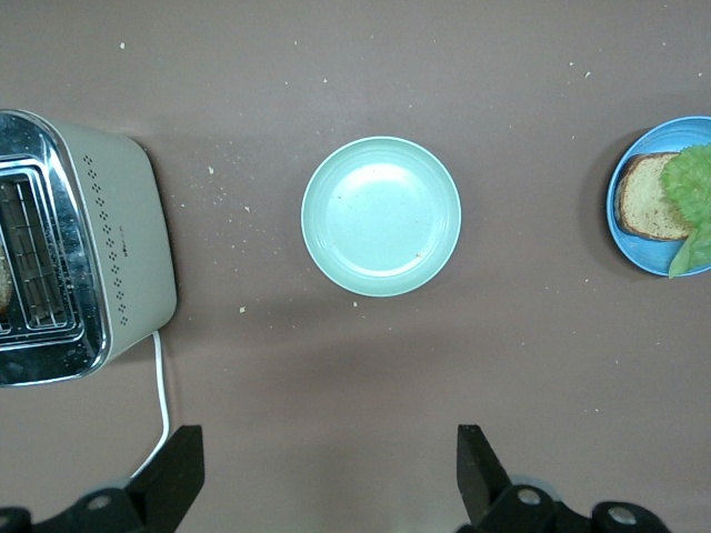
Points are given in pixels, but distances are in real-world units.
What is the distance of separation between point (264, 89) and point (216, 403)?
1.389 feet

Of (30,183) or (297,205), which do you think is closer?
(30,183)

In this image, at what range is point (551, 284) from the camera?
0.57m

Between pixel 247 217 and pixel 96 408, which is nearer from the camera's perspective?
pixel 247 217

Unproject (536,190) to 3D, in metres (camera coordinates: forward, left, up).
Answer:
(0.553, -0.228, 0.104)

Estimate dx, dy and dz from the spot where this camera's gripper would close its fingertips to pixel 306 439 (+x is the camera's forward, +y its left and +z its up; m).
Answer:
(0.445, 0.065, -0.177)

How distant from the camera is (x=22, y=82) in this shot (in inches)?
20.58

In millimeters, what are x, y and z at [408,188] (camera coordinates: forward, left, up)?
(543, -62, 104)

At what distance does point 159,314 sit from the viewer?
0.51 meters

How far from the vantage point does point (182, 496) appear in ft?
0.44

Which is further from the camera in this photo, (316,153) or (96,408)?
(96,408)

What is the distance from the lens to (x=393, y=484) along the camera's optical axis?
62.4cm

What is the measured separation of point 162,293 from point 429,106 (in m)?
0.40

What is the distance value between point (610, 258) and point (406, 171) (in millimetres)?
298

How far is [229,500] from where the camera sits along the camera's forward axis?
2.052ft

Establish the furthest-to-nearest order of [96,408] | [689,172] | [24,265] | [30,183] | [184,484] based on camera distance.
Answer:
[96,408]
[689,172]
[24,265]
[30,183]
[184,484]

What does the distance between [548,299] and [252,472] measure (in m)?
0.48

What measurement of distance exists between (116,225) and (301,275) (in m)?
0.23

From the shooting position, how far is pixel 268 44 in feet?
1.70

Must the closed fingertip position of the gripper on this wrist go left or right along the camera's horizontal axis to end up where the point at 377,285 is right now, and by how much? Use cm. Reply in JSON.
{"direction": "right", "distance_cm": 3.4}

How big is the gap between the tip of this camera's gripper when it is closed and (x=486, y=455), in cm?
6.2

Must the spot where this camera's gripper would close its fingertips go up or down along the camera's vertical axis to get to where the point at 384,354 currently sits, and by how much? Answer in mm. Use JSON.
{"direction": "down", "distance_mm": 52}

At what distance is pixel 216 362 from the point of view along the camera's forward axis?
58.8 cm

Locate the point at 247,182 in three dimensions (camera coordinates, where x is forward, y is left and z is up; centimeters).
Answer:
(54.7, 14.2, 11.3)

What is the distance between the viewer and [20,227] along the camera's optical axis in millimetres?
388

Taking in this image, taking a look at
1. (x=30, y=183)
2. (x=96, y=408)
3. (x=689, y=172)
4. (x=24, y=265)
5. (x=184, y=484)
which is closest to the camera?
(x=184, y=484)

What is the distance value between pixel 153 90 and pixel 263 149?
0.15 m
